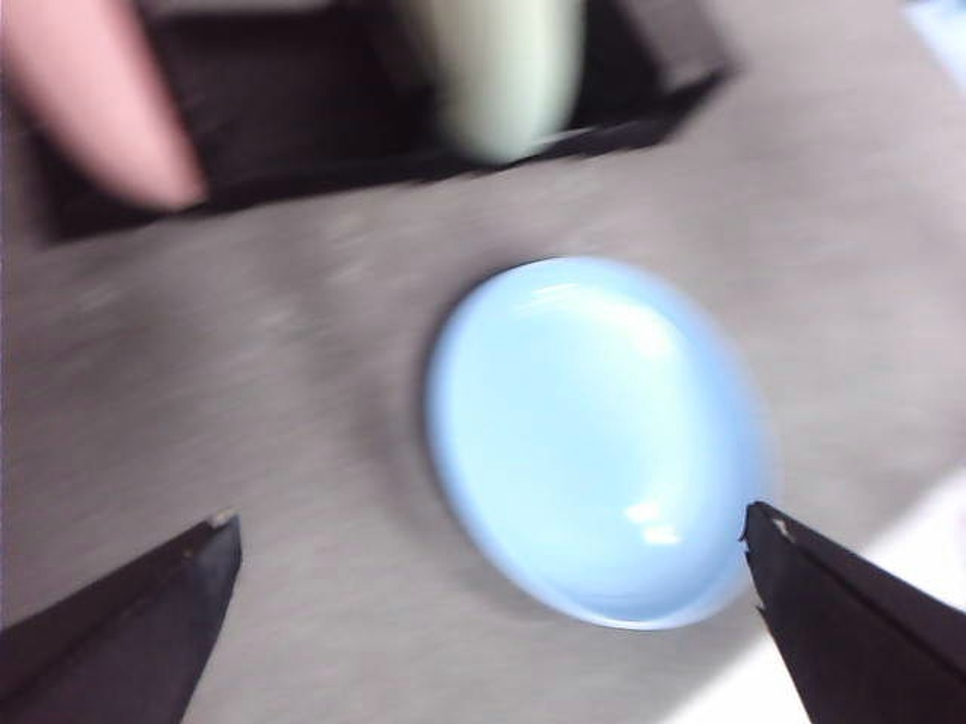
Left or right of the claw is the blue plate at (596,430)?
right
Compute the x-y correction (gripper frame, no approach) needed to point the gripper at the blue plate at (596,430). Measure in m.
0.057 to the right, then 0.101 down
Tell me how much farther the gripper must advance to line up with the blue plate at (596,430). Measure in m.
0.246
